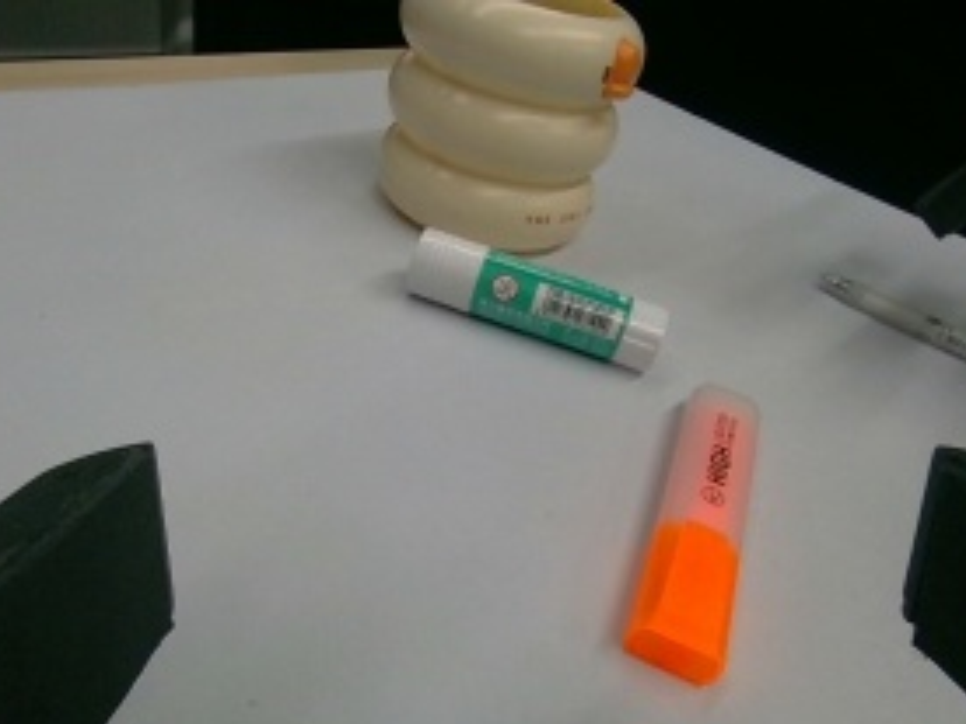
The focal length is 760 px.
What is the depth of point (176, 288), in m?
0.267
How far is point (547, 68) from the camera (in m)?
0.286
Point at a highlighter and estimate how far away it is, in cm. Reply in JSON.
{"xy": [677, 631], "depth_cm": 18.5}
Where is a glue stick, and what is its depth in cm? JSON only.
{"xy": [470, 278], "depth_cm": 28.3}
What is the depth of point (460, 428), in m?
0.244
